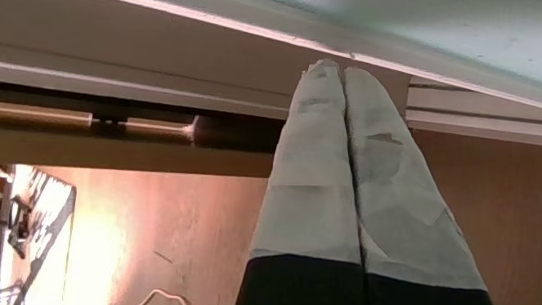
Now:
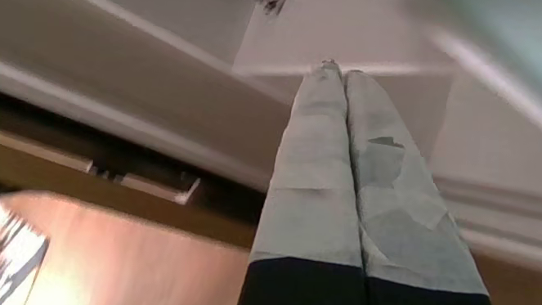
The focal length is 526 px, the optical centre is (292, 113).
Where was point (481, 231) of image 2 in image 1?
[476, 118]
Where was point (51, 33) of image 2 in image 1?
out of view
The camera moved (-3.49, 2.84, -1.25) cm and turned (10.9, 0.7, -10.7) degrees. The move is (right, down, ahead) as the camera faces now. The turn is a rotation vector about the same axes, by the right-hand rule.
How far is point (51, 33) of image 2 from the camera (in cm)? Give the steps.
In image 1: out of view, so can't triangulate
Estimated depth ≈ 58.7 cm
